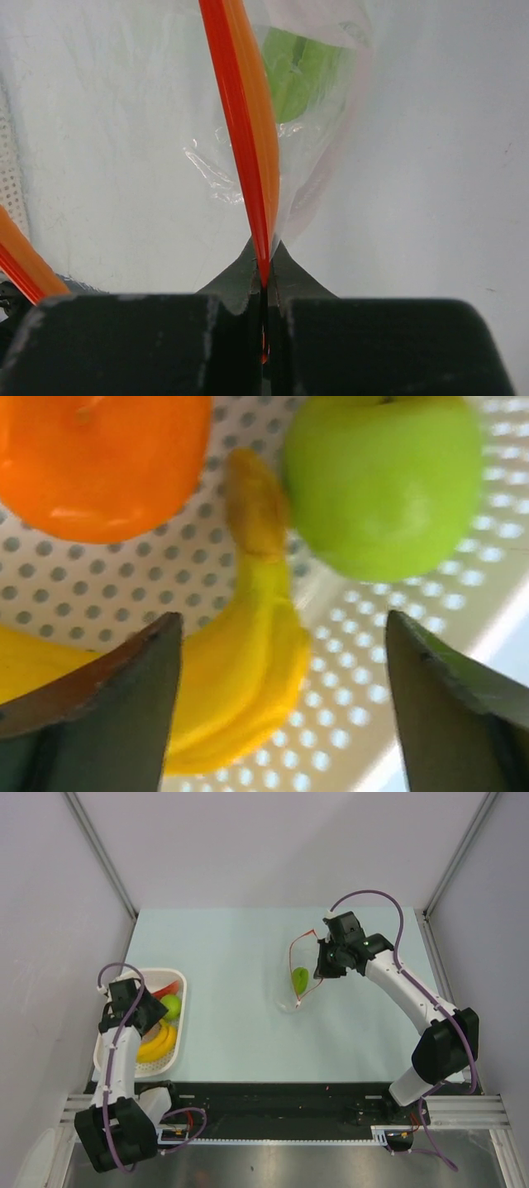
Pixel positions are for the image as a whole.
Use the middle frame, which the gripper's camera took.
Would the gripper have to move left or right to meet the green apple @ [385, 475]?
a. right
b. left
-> a
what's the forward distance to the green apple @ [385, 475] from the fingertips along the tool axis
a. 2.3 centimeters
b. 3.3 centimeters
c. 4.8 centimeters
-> c
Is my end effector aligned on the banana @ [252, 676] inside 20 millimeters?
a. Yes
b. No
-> b
